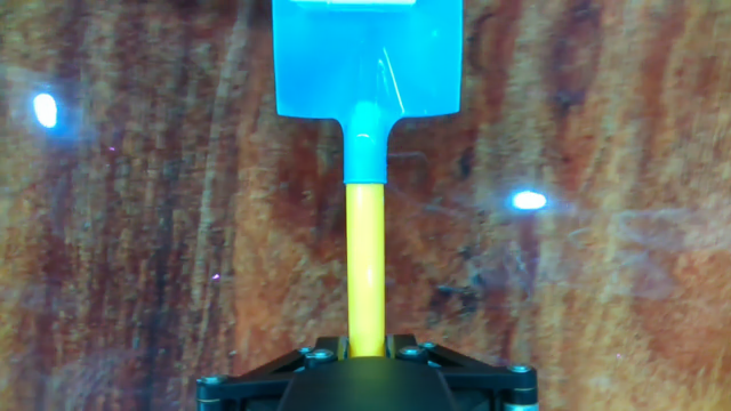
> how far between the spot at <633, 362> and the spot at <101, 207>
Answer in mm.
approx. 358 mm
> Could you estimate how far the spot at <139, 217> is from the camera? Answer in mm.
approx. 329 mm
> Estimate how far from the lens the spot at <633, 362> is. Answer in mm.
approx. 339 mm
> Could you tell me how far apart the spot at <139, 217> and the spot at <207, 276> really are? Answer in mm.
approx. 57 mm
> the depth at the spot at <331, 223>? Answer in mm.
approx. 330 mm
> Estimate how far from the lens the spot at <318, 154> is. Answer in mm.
approx. 326 mm
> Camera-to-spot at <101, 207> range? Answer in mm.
approx. 328 mm
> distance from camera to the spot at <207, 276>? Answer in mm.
approx. 333 mm
